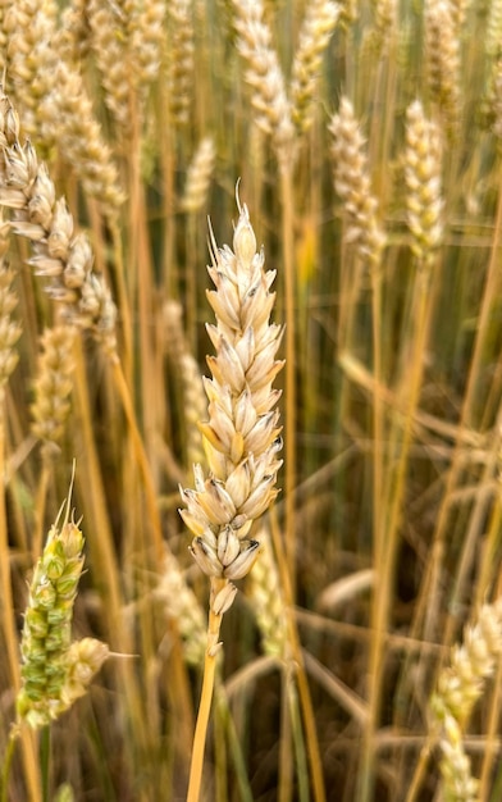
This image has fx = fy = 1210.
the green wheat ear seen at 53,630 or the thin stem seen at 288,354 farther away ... the thin stem
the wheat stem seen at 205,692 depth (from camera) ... 29.9cm
